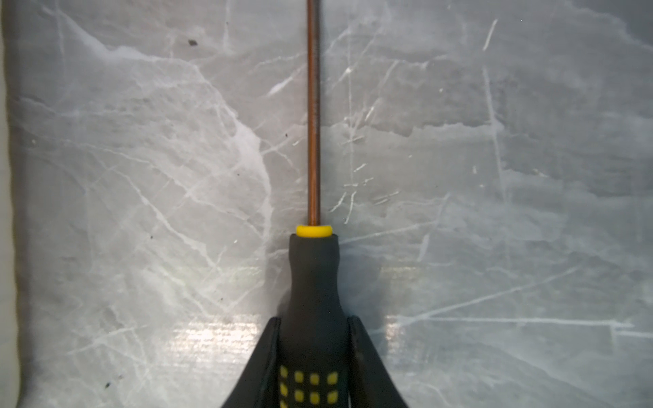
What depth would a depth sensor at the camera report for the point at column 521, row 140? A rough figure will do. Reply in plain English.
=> The camera is 4 inches from the point at column 521, row 140.
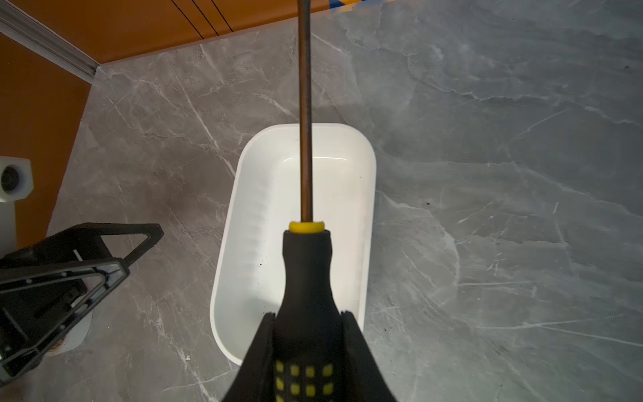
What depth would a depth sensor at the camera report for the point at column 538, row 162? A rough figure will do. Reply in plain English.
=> The camera is 10 inches from the point at column 538, row 162.
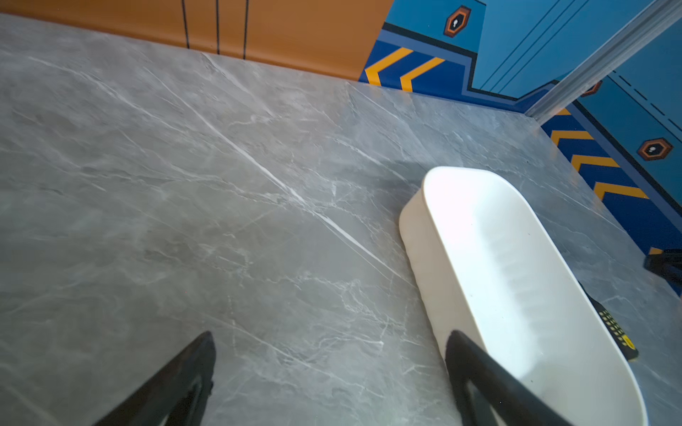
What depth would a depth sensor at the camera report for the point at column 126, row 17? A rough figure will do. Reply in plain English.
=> The camera is 12 inches from the point at column 126, row 17.
